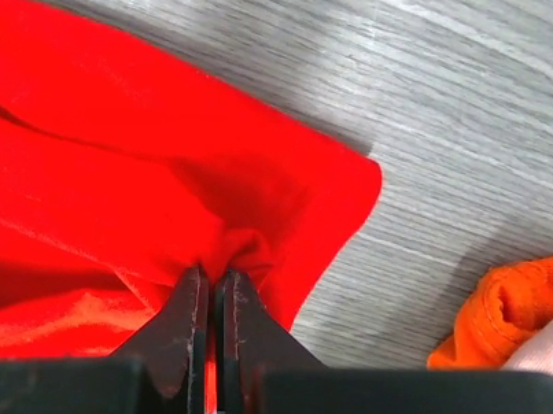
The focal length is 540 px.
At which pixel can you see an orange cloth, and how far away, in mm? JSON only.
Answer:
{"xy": [516, 300], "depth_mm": 169}

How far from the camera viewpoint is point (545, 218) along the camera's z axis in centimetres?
17.5

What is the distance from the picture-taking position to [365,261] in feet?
0.58

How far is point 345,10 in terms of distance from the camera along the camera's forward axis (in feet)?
0.46

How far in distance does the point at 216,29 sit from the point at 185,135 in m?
0.03

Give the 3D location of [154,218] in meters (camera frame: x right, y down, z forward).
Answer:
(-0.035, 0.003, 0.152)

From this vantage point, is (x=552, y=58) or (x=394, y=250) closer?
(x=552, y=58)

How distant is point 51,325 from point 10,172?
5.2 cm

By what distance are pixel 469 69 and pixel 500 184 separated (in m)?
0.04

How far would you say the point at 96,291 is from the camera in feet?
0.53

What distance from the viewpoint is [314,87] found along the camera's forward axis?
14.8 cm

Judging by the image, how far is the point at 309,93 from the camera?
0.15 metres

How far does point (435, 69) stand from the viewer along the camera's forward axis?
148mm

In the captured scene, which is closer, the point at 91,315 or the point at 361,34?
the point at 361,34

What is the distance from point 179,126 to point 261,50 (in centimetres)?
3.0

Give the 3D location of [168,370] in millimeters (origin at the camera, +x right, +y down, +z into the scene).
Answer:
(-16, 24, 77)

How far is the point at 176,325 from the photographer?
0.10 m
